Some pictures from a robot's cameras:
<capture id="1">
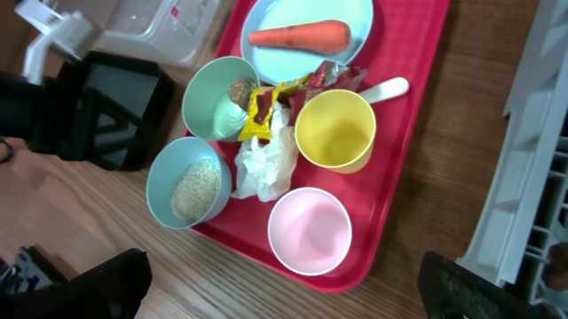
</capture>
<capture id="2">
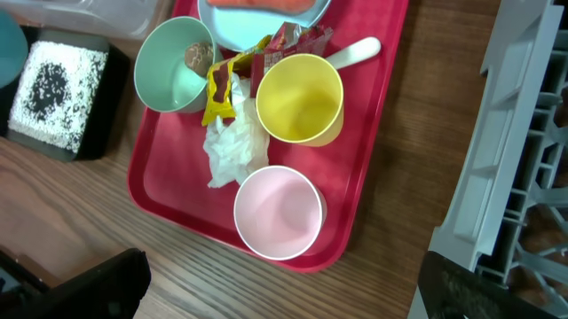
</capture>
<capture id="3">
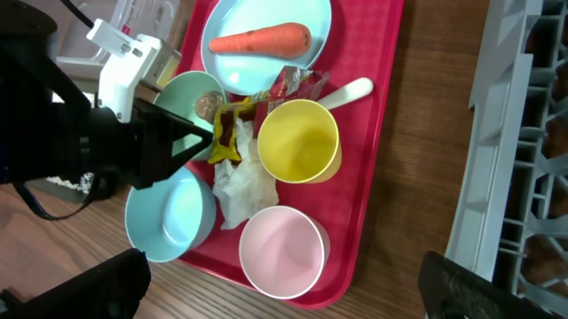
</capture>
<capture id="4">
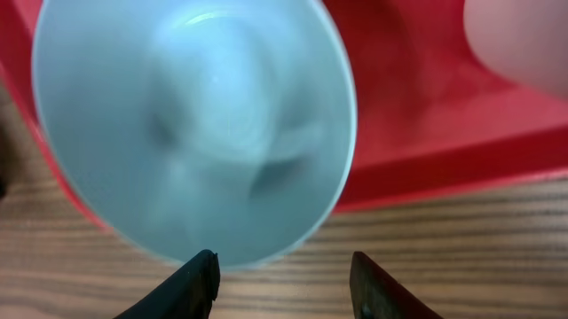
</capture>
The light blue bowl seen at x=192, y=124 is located 8.9cm from the end effector's fingertips.
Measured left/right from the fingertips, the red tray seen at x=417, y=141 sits 6.1cm to the right.
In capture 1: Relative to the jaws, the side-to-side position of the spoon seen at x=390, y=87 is 12.4cm to the right.
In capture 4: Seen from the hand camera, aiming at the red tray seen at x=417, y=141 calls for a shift up.
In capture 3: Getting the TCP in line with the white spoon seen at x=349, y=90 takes 7.5cm to the right and 0.6cm up.
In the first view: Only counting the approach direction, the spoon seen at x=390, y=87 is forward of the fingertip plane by 26.6cm.
